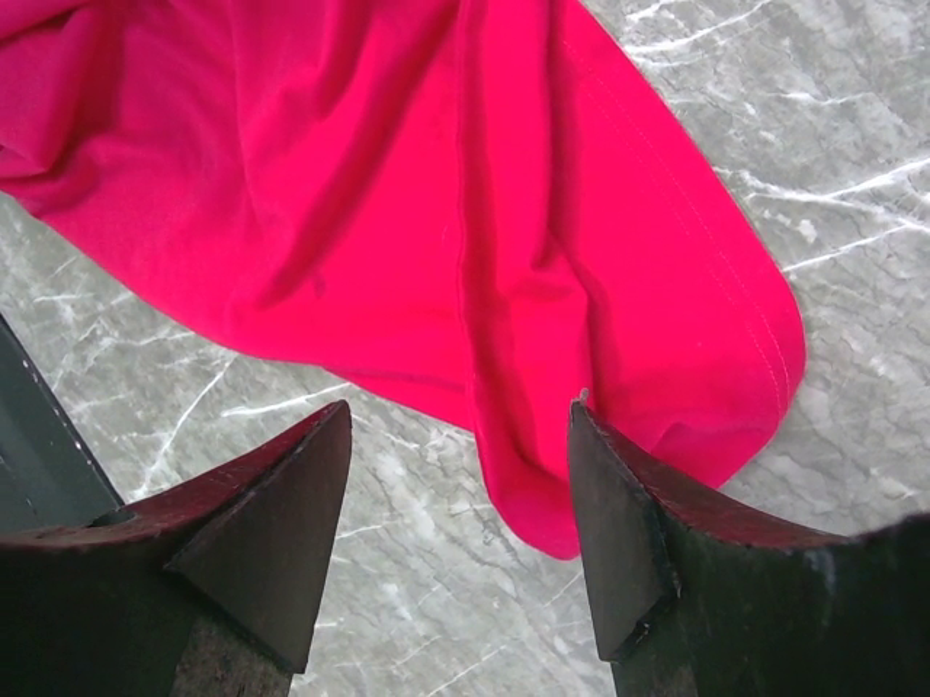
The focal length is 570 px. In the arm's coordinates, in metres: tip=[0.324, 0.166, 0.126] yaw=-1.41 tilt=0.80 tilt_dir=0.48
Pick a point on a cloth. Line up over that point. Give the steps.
Cloth: at (441, 202)
Where the gripper would land: (536, 362)
Offset right in the picture ≈ -0.047 m
Offset up in the picture ≈ 0.068 m
Picture right, in the arm's axes = (cos(yaw), sin(yaw)) = (cos(-1.41), sin(-1.41)) = (0.160, -0.987)
Picture up, in the arm's axes = (-sin(yaw), cos(yaw)) = (0.987, 0.160)
Move = offset right * picture right + offset up * picture up = -0.047 * (0.160, -0.987) + 0.068 * (0.987, 0.160) = (0.060, 0.057) m
Goal = tip + move = (0.324, 0.166) + (0.060, 0.057) = (0.384, 0.223) m
Distance to move = sqrt(0.060^2 + 0.057^2) = 0.083 m
Lined up before the move (within 0.02 m)? 0.083 >= 0.02, so no
